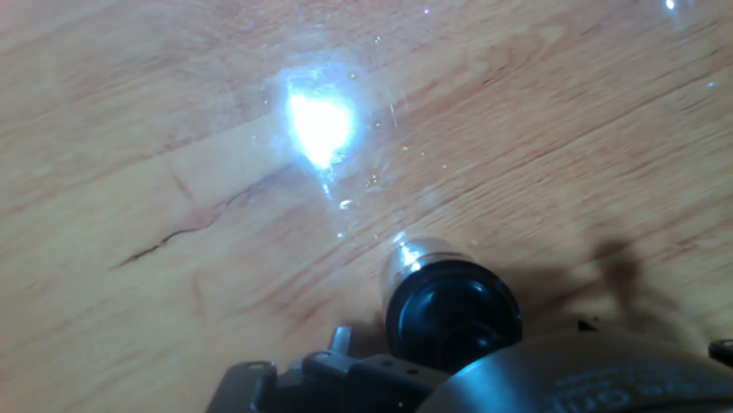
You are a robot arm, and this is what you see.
How far away from the viewer does pixel (316, 283) sit (mm)?
354
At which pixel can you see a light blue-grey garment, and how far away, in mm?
no light blue-grey garment visible
Work out how far pixel (561, 213) is from the camera's viewpoint. [mm]
355
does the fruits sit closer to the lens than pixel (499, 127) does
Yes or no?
not in this picture
Locate the lid and estimate the distance from the camera (mm).
(454, 314), 232 millimetres
